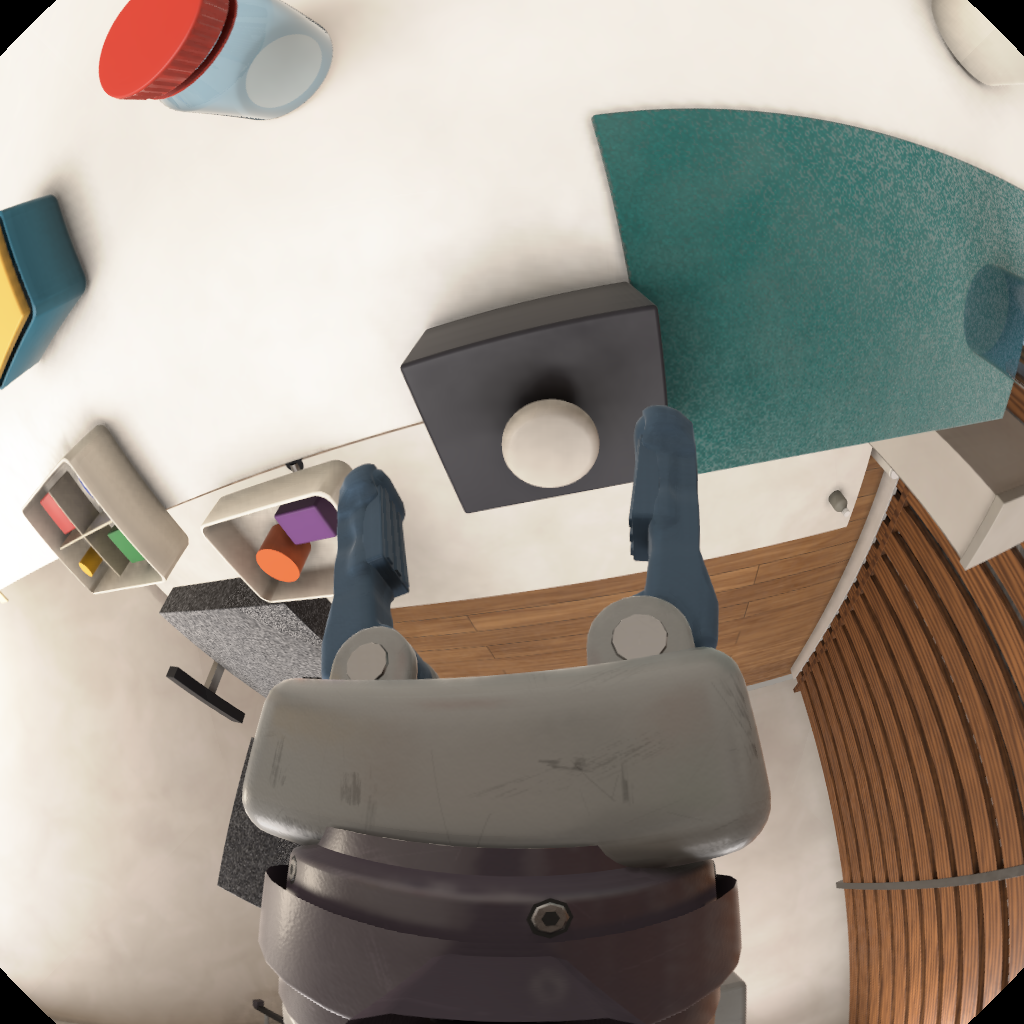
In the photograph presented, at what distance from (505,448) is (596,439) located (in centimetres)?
3.3

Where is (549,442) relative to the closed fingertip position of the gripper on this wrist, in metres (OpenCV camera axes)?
(0.014, -0.010, 0.022)

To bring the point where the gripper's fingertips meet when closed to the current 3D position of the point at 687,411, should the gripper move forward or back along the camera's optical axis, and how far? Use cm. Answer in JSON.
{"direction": "forward", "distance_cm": 8.2}

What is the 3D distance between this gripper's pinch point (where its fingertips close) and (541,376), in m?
0.05

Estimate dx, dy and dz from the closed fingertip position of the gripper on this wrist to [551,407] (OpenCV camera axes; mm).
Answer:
(14, -21, 15)

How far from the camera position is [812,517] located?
46.19 inches

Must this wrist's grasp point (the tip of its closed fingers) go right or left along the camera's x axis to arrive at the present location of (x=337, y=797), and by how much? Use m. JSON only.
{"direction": "left", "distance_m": 0.022}

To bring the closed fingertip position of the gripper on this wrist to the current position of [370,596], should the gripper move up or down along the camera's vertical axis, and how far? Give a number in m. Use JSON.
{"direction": "down", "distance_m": 0.034}

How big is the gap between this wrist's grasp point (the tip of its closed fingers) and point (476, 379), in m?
0.05

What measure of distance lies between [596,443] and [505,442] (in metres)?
0.03

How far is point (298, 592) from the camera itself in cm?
28.7

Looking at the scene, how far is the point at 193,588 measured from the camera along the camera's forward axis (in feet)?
2.65

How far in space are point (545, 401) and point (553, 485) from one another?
3.4 centimetres

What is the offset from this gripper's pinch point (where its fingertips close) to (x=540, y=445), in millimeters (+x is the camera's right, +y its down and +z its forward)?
(11, -9, 23)

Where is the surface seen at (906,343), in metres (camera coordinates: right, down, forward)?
(0.241, -0.103, 0.154)

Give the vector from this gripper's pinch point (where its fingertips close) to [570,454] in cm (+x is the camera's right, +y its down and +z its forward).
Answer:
(2.2, -0.6, 2.5)

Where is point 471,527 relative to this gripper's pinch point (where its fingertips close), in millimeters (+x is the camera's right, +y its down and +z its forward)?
(-122, 62, 1118)

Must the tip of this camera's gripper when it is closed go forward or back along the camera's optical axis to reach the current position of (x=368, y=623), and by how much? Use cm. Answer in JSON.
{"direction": "back", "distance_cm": 4.0}

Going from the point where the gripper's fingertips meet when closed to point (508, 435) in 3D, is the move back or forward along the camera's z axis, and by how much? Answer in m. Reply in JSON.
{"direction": "forward", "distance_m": 0.022}

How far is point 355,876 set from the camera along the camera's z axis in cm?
2.7
